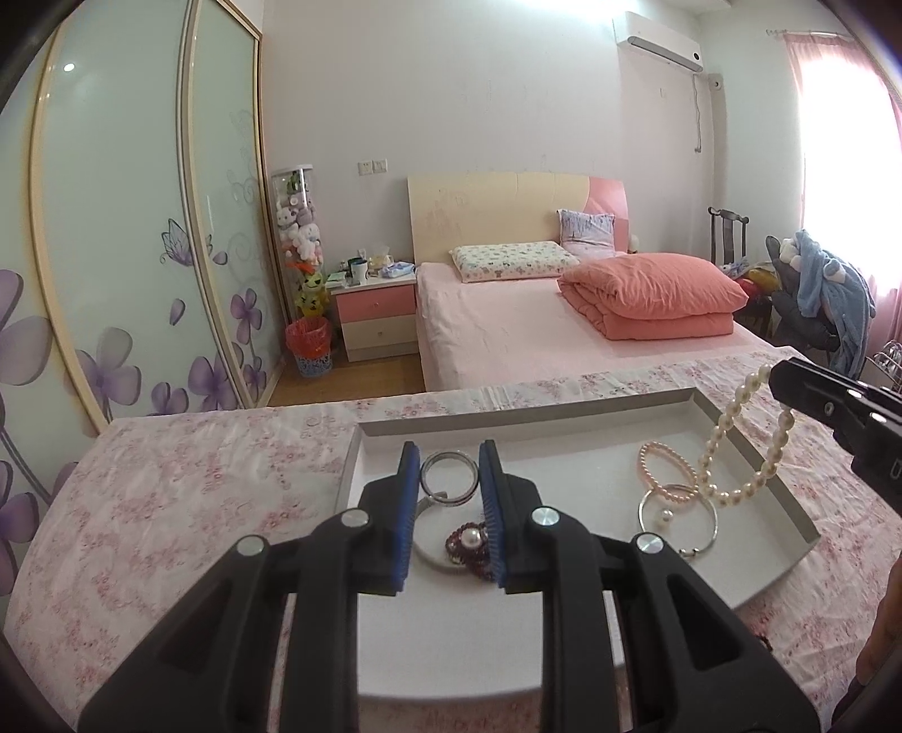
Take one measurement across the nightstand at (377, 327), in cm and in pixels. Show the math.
True span ≈ 46.3 cm
Edge pixels: (371, 277), (382, 357)
Apparent span = √((382 − 371)² + (357 − 277)²) = 81 px
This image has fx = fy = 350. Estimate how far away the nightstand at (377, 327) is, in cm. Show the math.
Depth = focal length × true span ÷ apparent span = 350 × 46.3 ÷ 81 = 200.1 cm
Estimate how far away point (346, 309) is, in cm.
183.2
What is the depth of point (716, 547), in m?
0.165
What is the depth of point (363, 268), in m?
1.846
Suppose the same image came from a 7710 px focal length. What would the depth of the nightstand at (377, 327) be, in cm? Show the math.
Depth = focal length × true span ÷ apparent span = 7710 × 46.3 ÷ 81 = 4407.1 cm
